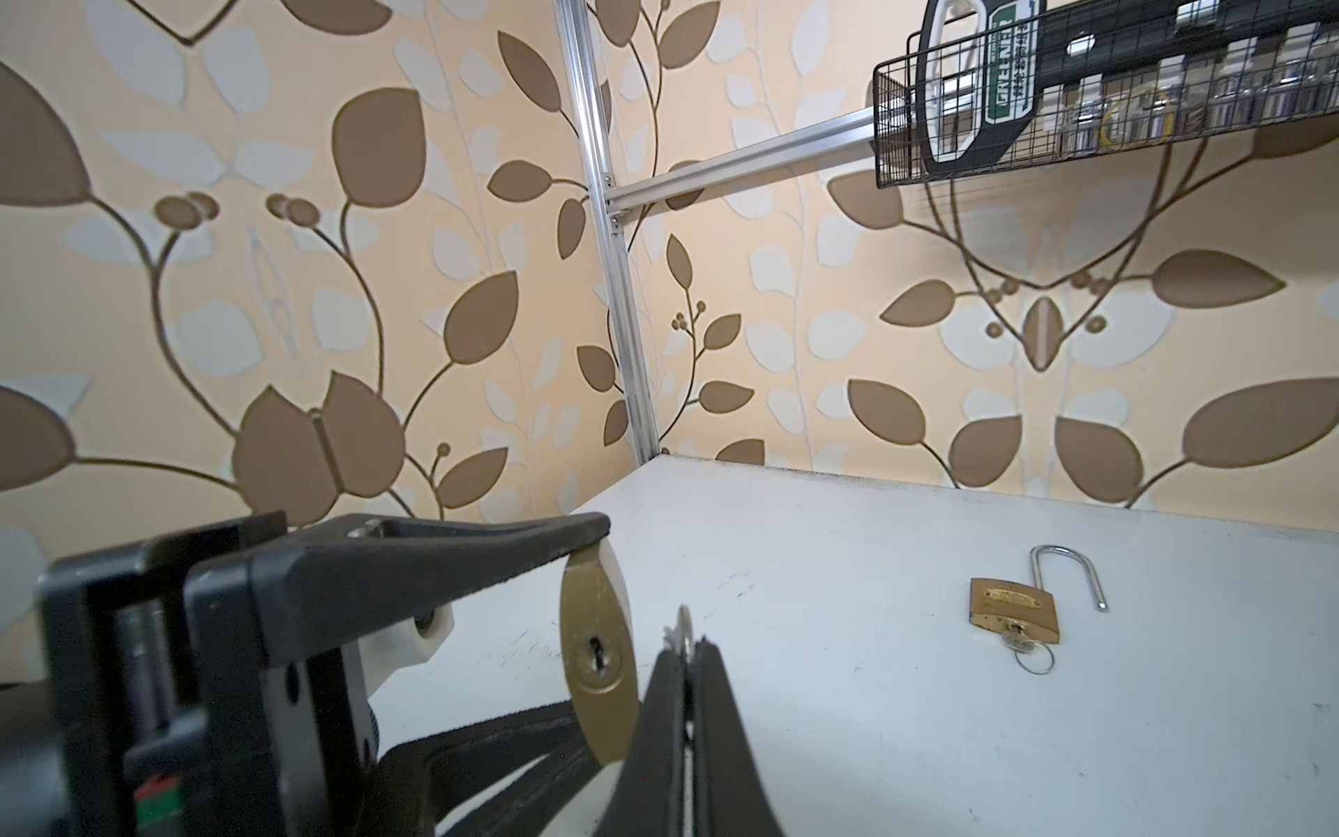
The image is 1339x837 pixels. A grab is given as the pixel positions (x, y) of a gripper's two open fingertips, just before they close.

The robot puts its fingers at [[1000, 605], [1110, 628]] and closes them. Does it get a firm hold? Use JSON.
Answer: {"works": false, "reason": "finger_hits_object"}

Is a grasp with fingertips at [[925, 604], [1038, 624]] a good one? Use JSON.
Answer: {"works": false, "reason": "finger_hits_object"}

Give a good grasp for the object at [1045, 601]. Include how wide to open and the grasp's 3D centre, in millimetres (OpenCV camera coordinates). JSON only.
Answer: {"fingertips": [[956, 608], [1075, 632]], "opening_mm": 77, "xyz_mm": [257, 158, 370]}

